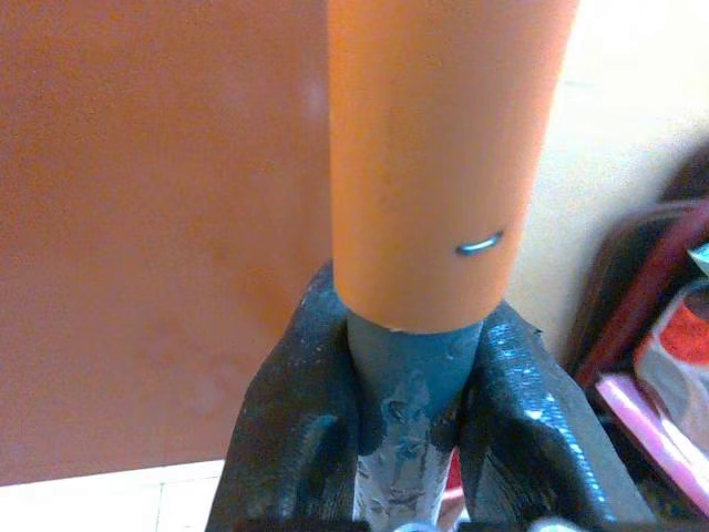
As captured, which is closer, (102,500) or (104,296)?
(104,296)

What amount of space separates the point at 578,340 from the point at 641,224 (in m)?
0.254

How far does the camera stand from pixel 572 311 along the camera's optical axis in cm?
92.1

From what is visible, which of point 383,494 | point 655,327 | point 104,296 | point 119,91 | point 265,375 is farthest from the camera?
point 655,327

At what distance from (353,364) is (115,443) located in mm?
913

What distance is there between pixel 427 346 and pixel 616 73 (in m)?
0.790

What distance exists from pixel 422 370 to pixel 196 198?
590 mm

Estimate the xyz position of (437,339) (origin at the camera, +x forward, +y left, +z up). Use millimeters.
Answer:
(61, -10, -10)

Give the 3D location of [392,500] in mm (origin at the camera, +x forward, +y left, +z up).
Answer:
(89, -6, -46)

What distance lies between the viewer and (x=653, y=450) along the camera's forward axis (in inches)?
29.18

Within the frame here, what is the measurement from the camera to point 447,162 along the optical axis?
5.4 centimetres

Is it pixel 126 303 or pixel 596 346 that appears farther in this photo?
pixel 596 346

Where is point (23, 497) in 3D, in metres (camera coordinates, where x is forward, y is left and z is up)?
(0.814, 0.610, -0.417)

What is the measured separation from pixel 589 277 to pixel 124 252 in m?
0.810

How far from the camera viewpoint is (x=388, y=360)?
64 millimetres

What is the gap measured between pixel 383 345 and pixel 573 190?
2.736 ft

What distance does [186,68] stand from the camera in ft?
1.645

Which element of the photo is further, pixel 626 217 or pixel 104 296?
pixel 626 217

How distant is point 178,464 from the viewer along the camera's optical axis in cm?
88.3

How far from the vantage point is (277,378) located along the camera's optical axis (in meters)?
0.065

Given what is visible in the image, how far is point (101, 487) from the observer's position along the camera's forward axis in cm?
84.1

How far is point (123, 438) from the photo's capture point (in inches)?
31.72

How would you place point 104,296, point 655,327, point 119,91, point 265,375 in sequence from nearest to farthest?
point 265,375 → point 119,91 → point 104,296 → point 655,327
